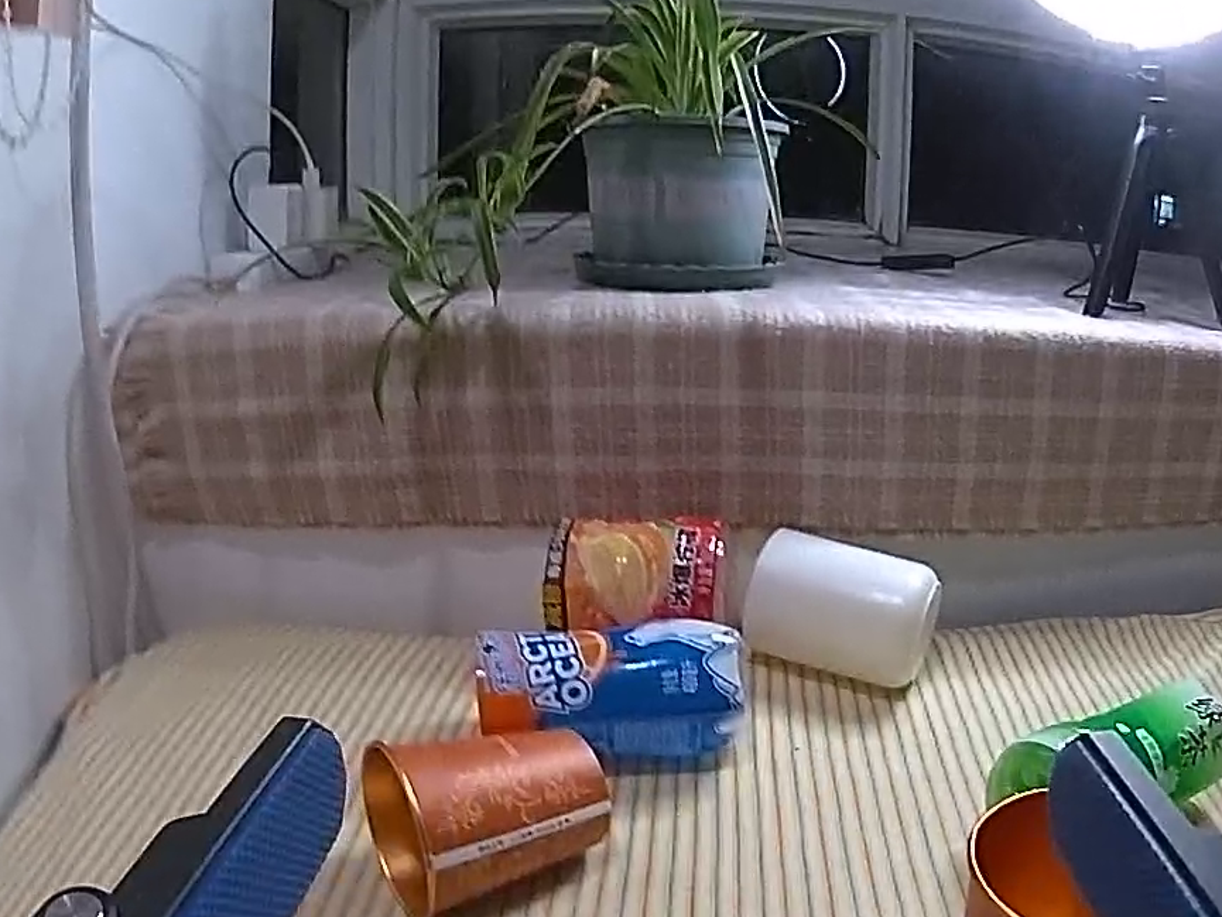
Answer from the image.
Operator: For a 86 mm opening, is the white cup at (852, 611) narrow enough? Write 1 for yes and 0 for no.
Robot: 1
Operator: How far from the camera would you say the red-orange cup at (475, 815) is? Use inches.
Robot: 11.3 in
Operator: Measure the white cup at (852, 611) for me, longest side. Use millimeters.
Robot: 102 mm
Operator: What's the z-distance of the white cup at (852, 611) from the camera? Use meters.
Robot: 0.448 m
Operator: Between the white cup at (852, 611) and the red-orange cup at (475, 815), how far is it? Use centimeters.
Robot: 23.3 cm
